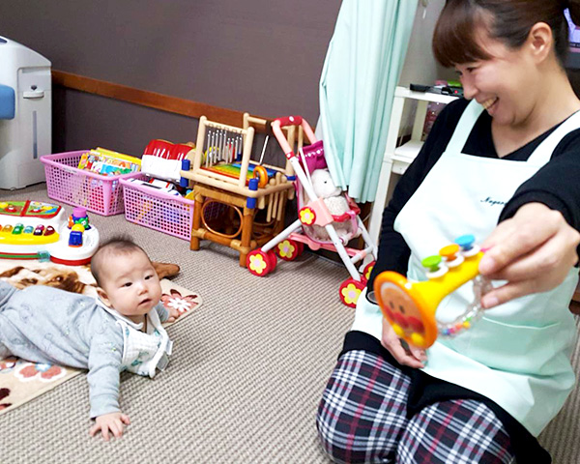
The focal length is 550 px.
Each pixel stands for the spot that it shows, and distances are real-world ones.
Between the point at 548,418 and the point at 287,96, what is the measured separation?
1427mm

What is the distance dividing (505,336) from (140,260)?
767 millimetres

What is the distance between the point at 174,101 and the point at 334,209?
38.0 inches

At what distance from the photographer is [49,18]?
257 cm

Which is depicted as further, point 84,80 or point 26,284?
point 84,80

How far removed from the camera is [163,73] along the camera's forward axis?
2316 mm

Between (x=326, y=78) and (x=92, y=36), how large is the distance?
4.30ft

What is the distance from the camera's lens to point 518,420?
906 mm

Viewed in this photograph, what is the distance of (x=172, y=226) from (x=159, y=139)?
455mm

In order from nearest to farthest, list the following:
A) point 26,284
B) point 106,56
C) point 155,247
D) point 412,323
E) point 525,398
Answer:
point 412,323, point 525,398, point 26,284, point 155,247, point 106,56

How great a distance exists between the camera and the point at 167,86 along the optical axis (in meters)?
2.32

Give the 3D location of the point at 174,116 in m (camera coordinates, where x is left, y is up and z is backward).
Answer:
(0.49, 0.49, -2.35)

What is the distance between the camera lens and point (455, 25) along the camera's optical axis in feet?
2.68

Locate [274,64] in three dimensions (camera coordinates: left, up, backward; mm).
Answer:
(59, 616, -2025)

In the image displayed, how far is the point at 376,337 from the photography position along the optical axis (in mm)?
1079

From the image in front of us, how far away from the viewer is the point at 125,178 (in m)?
2.19

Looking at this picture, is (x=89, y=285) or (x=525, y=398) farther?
(x=89, y=285)

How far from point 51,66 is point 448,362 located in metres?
2.42

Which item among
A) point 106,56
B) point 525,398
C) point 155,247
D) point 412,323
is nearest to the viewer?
point 412,323

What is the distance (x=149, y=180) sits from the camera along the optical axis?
7.38 feet

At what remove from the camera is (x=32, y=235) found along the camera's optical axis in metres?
1.72

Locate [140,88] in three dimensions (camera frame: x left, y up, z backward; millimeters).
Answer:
(650, 625, -2398)

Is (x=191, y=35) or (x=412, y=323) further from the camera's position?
(x=191, y=35)
